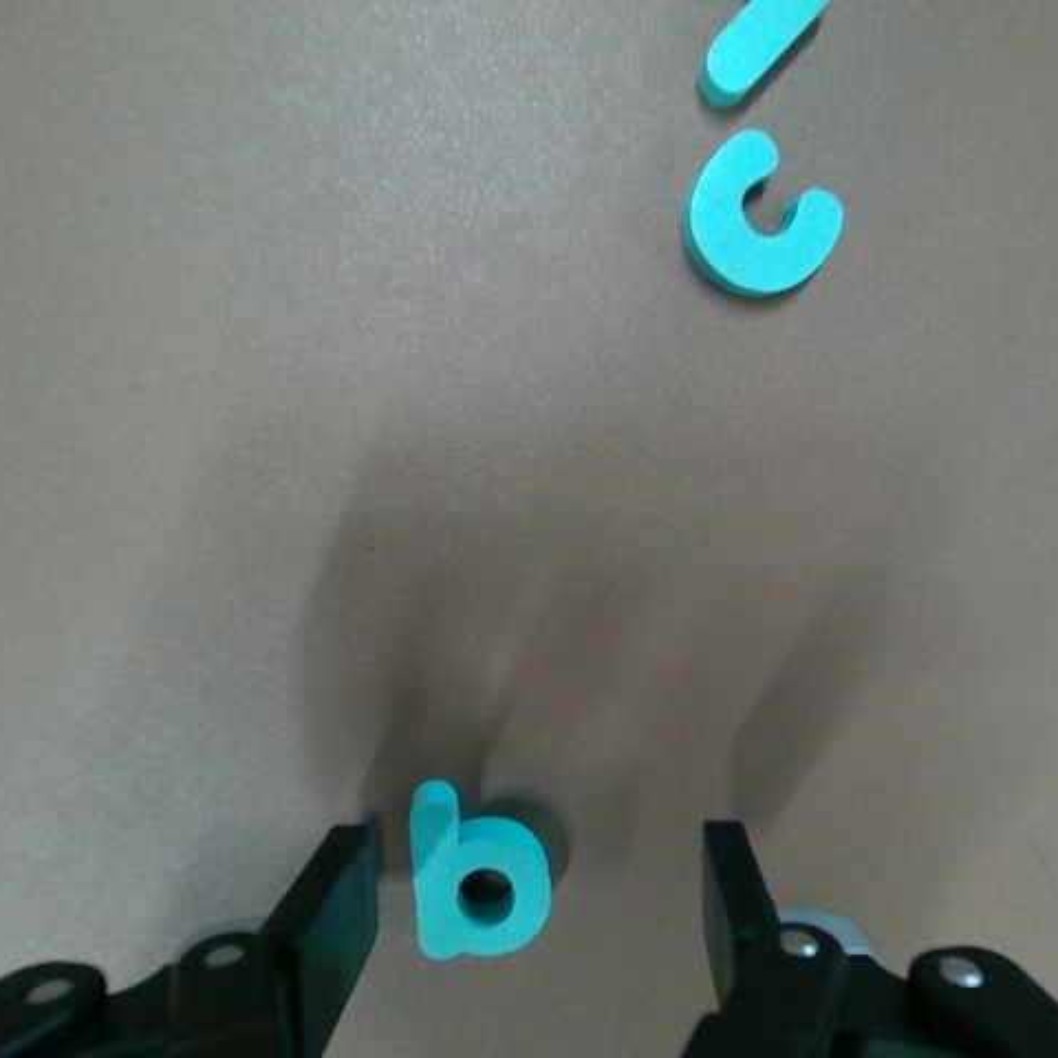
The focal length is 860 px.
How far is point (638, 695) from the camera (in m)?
0.159
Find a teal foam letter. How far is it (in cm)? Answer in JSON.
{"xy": [450, 849], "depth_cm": 15.2}
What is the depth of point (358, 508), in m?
0.148
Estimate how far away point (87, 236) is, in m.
0.137
